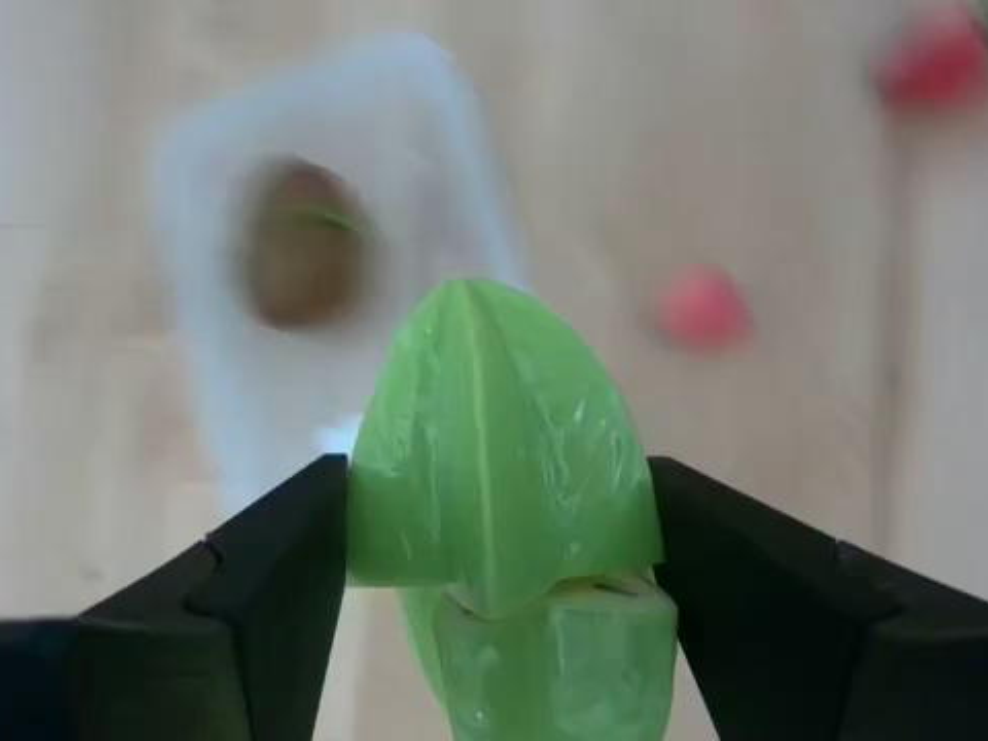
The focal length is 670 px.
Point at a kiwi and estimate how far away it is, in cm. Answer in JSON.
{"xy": [305, 250], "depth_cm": 24.5}
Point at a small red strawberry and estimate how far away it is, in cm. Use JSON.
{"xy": [937, 75], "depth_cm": 24.4}
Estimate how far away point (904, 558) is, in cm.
23.3
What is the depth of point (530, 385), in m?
0.10
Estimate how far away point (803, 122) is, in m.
0.26
